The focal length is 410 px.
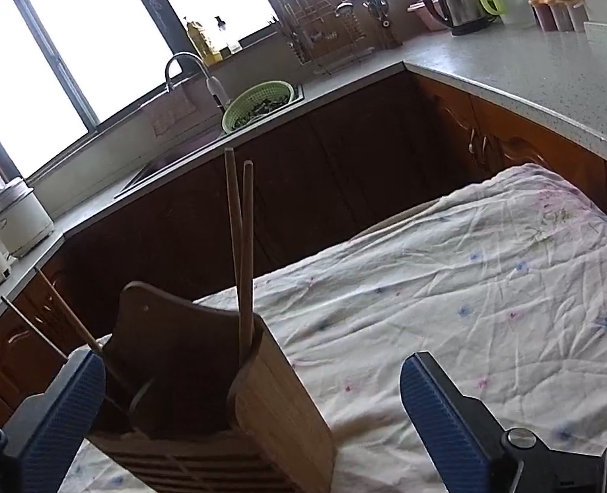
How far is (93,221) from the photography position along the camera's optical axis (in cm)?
140.3

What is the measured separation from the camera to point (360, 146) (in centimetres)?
130.0

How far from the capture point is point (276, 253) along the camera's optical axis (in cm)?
149.9

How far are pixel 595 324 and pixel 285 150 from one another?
45.16 inches

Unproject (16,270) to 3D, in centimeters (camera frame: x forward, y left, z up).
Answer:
(132.8, 113.2, -10.3)

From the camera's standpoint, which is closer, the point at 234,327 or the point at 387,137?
the point at 234,327

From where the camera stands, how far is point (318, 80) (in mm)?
1491

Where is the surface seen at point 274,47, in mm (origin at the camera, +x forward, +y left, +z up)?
(1620, 106, 866)

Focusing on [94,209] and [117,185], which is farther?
[117,185]

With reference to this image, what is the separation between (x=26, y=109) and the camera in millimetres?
1873

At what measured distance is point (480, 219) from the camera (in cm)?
43.6

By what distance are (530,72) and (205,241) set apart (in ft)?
3.921

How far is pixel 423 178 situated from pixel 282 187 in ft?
1.601

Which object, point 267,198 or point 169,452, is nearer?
point 169,452

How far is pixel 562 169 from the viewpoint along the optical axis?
1.729ft

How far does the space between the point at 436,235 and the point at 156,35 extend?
189.9cm

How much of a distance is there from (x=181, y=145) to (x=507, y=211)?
5.328 ft

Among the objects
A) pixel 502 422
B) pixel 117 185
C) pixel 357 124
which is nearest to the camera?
pixel 502 422

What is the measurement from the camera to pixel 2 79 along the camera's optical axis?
176.0cm

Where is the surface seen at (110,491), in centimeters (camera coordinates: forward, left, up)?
(32.2, 18.5, -25.0)

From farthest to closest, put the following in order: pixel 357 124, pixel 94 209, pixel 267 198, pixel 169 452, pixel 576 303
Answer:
pixel 94 209, pixel 267 198, pixel 357 124, pixel 576 303, pixel 169 452

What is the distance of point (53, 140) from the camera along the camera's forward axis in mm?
1984

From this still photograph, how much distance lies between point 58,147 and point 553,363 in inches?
96.79
